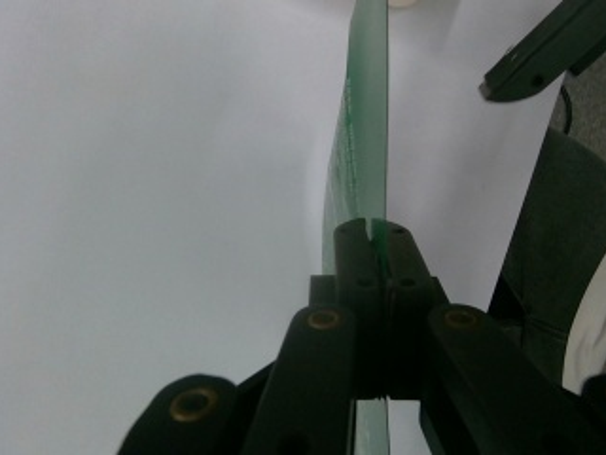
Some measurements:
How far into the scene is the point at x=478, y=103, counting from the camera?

I'd say 345 mm.

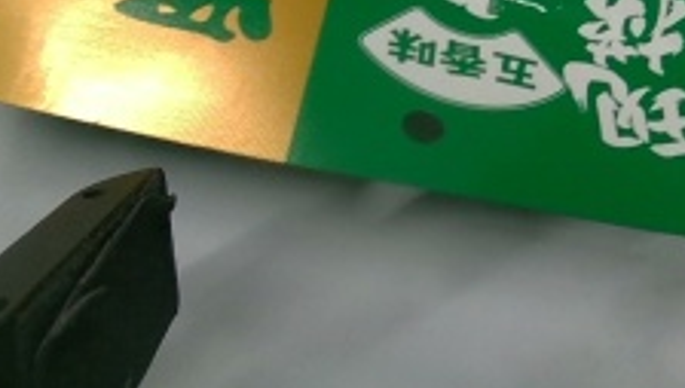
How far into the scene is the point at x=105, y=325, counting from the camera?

I'd say 76 mm.

